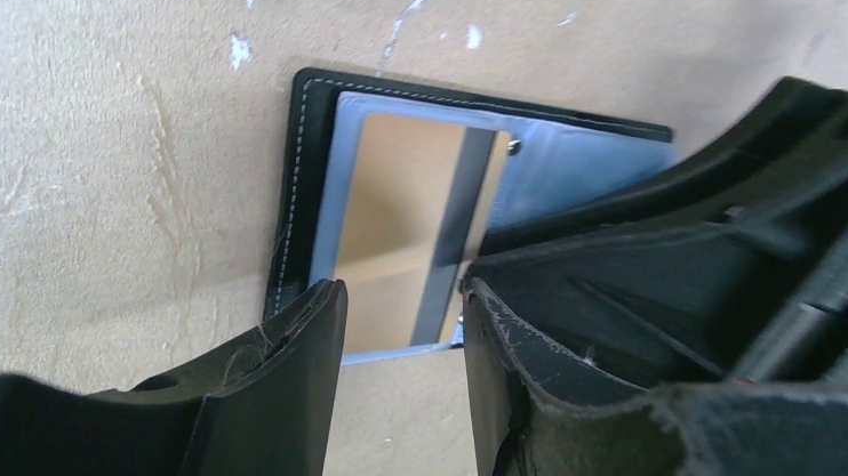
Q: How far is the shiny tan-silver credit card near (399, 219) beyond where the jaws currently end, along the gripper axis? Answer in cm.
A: 2.6 cm
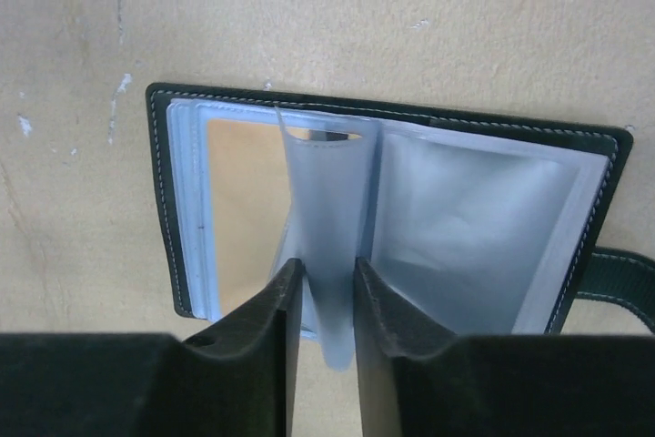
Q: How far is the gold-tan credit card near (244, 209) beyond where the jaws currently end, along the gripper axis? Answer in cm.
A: 2.2 cm
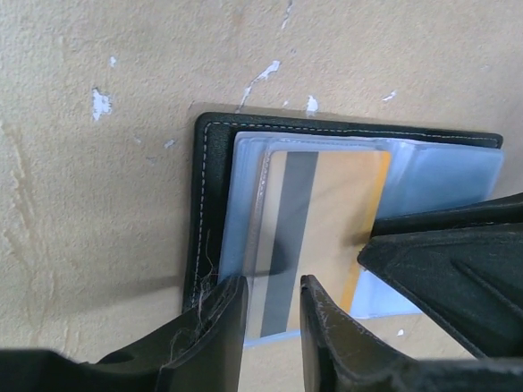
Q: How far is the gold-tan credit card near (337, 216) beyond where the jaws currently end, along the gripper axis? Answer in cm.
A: 2.6 cm
